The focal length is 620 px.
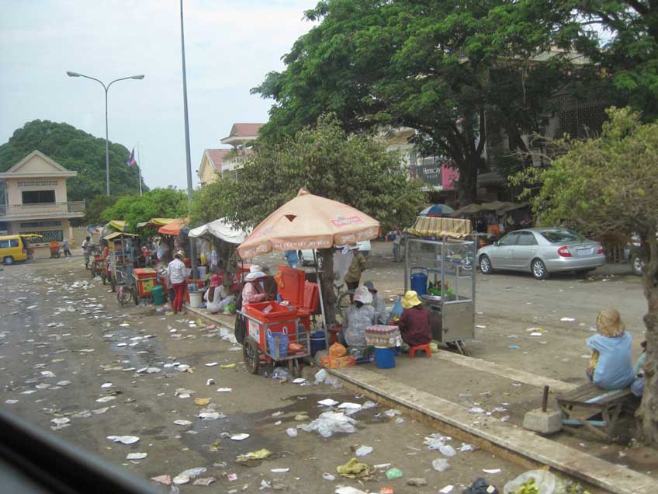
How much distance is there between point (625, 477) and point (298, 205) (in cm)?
606

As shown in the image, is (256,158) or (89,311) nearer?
(256,158)

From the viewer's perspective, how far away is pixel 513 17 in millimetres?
21078

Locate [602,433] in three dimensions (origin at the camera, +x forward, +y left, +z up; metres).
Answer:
(5.65, -2.50, -1.70)

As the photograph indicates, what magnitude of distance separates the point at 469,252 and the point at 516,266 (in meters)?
9.72

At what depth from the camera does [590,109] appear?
2631 centimetres

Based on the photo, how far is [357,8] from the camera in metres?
26.5

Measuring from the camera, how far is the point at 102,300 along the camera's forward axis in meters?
20.8

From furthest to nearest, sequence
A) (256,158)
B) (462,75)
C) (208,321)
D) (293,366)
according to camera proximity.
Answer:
(462,75)
(208,321)
(256,158)
(293,366)

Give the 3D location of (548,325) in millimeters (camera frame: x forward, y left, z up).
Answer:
(12078, -4279, -1522)

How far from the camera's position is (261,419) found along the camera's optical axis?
7.38m

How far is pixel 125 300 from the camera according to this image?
19.2 m

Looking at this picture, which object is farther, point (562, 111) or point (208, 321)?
point (562, 111)

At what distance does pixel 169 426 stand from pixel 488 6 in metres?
21.2

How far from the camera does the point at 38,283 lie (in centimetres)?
2870

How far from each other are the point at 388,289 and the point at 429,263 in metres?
6.98

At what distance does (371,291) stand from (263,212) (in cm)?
316

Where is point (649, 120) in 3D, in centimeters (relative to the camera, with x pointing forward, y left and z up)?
(1922, -997, 392)

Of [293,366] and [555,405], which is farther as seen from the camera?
[293,366]

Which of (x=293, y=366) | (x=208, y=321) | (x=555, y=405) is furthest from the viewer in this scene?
(x=208, y=321)

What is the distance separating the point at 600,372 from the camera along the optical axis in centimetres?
609

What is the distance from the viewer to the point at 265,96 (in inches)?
1177

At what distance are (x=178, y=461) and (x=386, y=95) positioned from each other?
20.1 metres
